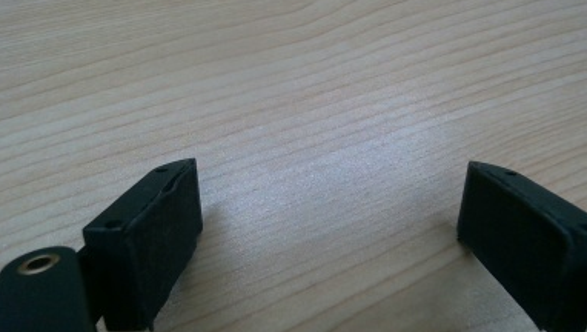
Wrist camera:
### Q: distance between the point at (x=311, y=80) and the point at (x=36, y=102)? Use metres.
My estimate is 0.105 m.

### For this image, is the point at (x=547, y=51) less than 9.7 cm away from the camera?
No.

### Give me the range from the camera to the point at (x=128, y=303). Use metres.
0.065 m, roughly.

